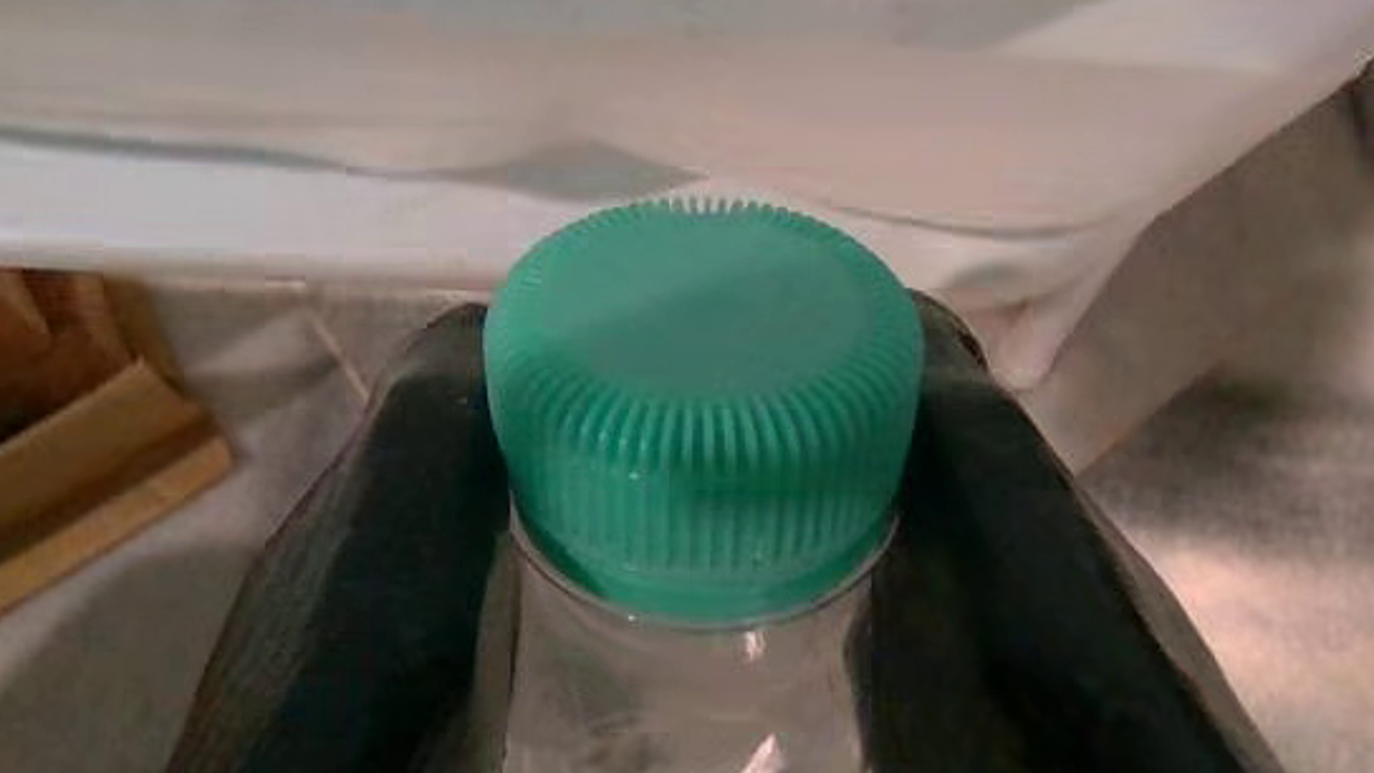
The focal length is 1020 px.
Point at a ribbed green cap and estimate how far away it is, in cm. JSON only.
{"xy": [703, 365], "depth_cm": 6.6}
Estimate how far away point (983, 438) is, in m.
0.068
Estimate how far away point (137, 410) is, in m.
0.465
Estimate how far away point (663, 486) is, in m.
0.062
